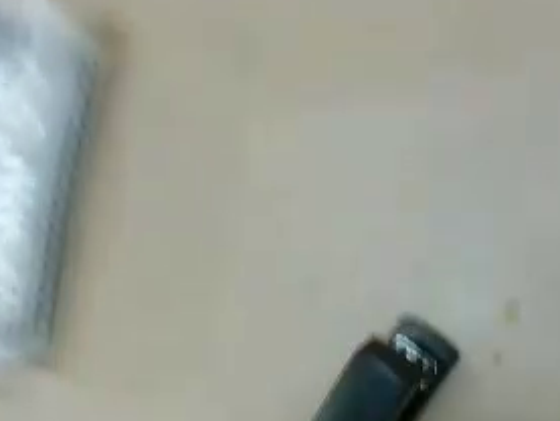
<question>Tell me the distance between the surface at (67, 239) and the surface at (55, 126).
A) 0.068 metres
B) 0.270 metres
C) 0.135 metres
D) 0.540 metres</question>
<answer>A</answer>
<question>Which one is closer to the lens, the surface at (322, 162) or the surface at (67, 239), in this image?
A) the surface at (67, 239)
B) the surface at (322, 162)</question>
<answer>B</answer>
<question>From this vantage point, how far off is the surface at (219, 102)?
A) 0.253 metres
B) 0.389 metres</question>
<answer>B</answer>
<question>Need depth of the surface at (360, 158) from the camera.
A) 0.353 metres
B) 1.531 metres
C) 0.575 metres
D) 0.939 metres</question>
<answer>A</answer>
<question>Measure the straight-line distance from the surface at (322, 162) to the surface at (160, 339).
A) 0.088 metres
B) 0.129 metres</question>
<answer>B</answer>
